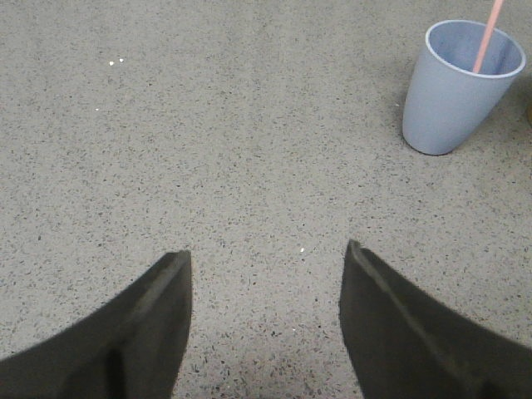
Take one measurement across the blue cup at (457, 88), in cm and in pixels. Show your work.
Physical size: about 7.4 cm
Edge pixels: (418, 58), (488, 113)
Apparent size = sqrt((488 - 418)^2 + (113 - 58)^2) = 89 px
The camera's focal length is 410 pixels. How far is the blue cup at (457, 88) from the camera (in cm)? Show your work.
Distance = focal length * physical size / apparent size = 410 * 7.4 / 89 = 34.1 cm
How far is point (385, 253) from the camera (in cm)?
33.1
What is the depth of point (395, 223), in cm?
34.9
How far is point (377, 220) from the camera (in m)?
0.35
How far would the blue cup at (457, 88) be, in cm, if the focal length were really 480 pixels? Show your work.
Distance = focal length * physical size / apparent size = 480 * 7.4 / 89 = 39.9 cm
